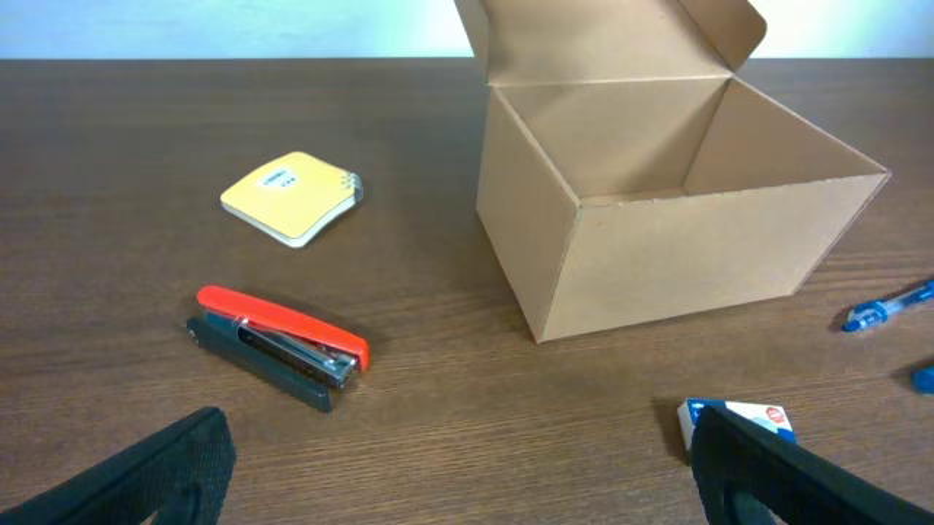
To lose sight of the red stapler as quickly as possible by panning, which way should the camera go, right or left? Right.
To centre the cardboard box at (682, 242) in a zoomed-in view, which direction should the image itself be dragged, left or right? Left.
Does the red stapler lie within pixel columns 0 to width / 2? Yes.
